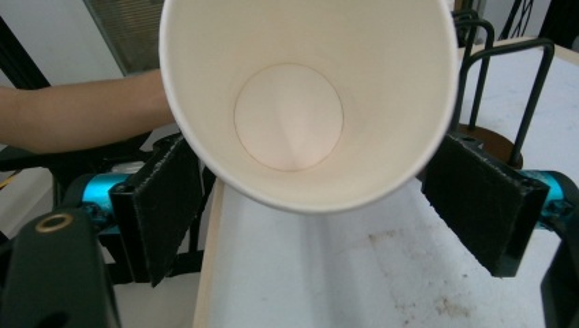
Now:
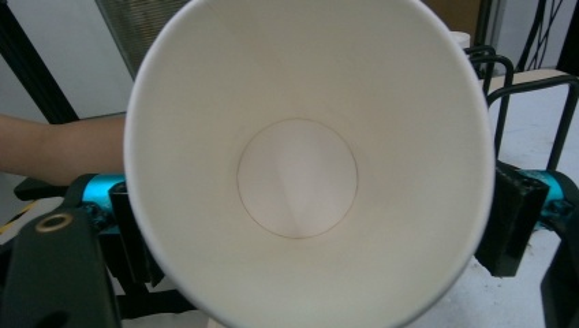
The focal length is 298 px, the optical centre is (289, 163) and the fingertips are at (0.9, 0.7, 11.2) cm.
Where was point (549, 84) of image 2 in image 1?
[525, 47]
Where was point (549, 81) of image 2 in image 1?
[525, 44]
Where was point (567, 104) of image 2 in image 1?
[540, 67]
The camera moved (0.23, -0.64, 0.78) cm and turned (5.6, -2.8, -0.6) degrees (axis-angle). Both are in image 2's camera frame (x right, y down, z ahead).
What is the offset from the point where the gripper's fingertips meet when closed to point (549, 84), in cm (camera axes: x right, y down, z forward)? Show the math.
Same point in image 1: (525, 47)
Lens distortion: small
With the camera's turn undone = (525, 47) rotated by (-5.6, 2.8, 0.6) degrees = (542, 78)
Shift in x = 542 - 549 = -7 px, too small to triangulate
Depth: about 19.9 cm
Right of the camera: about 17.6 cm
Down from the camera: about -5.4 cm
Offset = (right, down, depth) - fingertips = (17.6, -5.4, 19.9) - (0.9, 0.7, 11.2) = (16.7, -6.1, 8.7) cm
Between the fingers? no
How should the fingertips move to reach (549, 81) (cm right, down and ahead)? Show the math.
Same point in image 1: (525, 44)
Lens distortion: small
With the camera's turn undone = (525, 44) rotated by (-5.6, 2.8, 0.6) degrees = (542, 75)
Shift in x = 542 - 549 = -7 px, too small to triangulate
Depth: about 19.9 cm
Right of the camera: about 17.6 cm
Down from the camera: about -5.6 cm
Offset = (right, down, depth) - fingertips = (17.6, -5.6, 19.9) - (0.9, 0.7, 11.2) = (16.7, -6.3, 8.7) cm
Between the fingers? no
